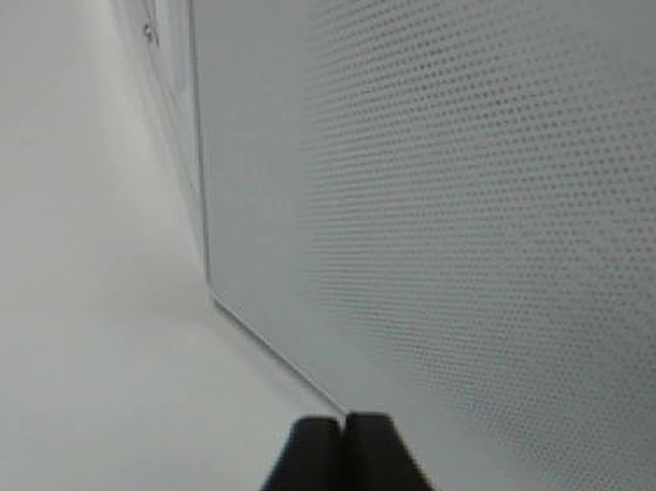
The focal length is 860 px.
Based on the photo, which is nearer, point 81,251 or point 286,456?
point 286,456

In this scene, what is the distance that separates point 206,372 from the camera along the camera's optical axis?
13.75 inches

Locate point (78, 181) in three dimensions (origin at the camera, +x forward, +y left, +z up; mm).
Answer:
(406, 116, 30)

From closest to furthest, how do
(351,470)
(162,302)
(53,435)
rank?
(351,470) → (53,435) → (162,302)

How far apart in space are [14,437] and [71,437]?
0.80 inches

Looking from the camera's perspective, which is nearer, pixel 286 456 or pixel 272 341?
pixel 286 456

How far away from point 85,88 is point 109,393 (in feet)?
0.579

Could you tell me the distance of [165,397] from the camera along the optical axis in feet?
1.120

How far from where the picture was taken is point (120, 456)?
0.326 metres

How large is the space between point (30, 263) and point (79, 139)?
76mm

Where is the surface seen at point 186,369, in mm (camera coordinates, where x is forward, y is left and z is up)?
(350, 57, -50)

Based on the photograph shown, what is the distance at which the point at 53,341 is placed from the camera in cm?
35.3

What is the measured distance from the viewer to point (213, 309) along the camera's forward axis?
36.6 centimetres

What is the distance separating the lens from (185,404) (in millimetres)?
341

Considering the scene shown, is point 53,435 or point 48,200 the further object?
point 48,200

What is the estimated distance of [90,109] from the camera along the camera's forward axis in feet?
1.426

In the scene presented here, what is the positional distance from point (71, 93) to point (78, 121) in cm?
2.1

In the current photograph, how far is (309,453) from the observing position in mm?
103

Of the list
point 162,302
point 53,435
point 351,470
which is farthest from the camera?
point 162,302

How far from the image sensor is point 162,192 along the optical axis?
15.96 inches

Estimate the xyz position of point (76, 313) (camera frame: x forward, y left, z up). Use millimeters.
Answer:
(362, 105, -28)

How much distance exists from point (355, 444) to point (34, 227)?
31.5 cm

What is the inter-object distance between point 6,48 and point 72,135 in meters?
0.075
